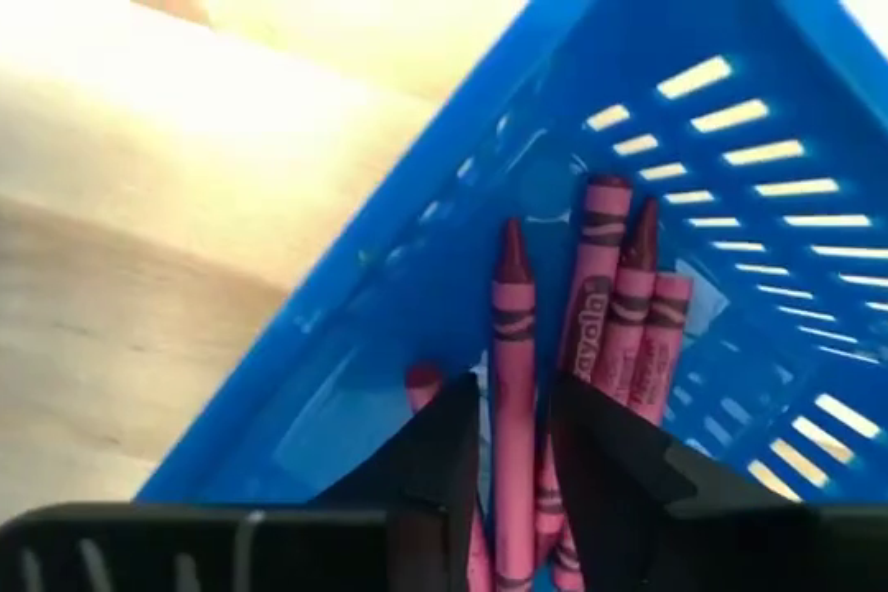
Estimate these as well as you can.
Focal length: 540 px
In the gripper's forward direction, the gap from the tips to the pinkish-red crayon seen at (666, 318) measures 0.008 m.
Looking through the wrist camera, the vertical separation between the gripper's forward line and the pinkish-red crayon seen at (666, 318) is 0.013 m up.
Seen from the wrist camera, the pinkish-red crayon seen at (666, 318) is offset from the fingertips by 0.031 m to the right.
